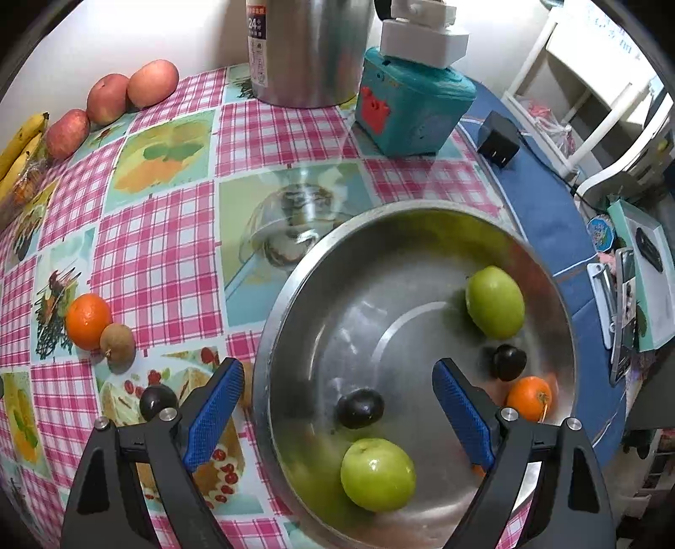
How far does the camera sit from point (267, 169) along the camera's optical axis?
0.601 ft

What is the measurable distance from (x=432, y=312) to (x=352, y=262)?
65 millimetres

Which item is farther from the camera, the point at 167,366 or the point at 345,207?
the point at 345,207

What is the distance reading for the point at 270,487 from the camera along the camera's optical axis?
11.9 cm

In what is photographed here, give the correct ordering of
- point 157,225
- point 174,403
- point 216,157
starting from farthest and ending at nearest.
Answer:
point 216,157
point 157,225
point 174,403

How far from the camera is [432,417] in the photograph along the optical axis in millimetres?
144

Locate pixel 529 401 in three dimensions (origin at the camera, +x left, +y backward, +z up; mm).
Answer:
(-130, -126, -75)

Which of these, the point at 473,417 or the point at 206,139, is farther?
the point at 206,139

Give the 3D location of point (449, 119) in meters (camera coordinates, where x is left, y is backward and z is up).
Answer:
(-0.093, -0.164, 0.141)

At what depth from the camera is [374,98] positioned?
16.6 cm

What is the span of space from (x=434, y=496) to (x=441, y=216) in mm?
190

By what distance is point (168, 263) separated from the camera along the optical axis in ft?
0.498

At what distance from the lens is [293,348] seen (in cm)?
12.8

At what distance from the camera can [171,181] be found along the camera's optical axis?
0.563 ft

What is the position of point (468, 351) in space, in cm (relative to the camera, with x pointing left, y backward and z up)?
(-9.1, -15.9, -4.2)

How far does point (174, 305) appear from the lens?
0.145 meters

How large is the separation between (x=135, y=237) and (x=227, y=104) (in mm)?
175

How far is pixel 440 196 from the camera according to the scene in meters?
0.197

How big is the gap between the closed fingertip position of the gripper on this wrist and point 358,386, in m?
0.028

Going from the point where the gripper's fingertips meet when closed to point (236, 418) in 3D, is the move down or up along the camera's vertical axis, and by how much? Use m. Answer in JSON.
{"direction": "down", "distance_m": 0.039}

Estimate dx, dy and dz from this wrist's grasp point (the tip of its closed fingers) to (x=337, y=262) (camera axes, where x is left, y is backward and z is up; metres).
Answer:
(0.001, -0.010, 0.052)

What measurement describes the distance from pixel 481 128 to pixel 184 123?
342mm

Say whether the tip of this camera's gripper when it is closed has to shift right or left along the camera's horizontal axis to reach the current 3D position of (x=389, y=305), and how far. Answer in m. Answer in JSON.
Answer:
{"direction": "right", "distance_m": 0.032}

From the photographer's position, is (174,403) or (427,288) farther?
(427,288)

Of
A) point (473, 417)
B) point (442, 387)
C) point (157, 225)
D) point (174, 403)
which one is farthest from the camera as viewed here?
point (157, 225)

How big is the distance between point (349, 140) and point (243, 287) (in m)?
0.158

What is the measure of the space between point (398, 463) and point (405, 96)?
22.5 centimetres
